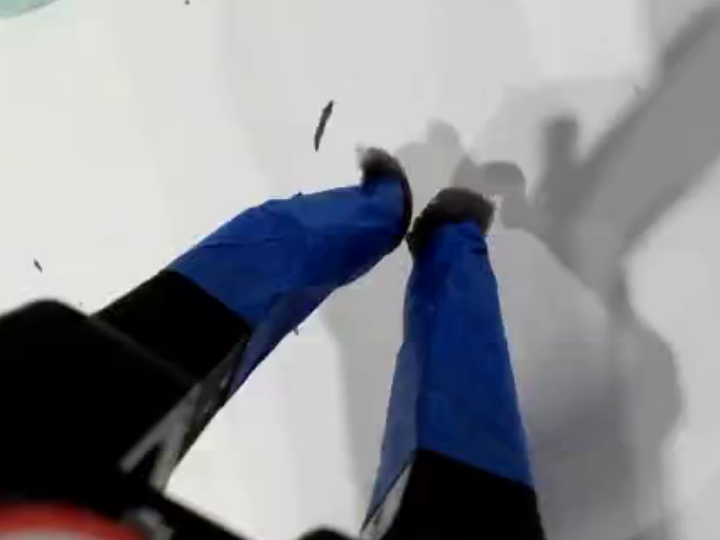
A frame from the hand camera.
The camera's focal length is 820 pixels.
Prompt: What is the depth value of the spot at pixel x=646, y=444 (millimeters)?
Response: about 139 mm

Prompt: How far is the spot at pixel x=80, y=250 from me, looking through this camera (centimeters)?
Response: about 22.5 cm

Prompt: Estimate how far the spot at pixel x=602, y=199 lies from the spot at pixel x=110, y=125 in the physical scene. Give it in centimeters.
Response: about 12.6 cm

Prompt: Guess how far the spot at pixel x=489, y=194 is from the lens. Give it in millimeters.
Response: about 145 mm

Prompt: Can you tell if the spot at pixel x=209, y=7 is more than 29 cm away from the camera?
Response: no

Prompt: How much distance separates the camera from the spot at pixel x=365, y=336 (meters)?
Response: about 0.177 m

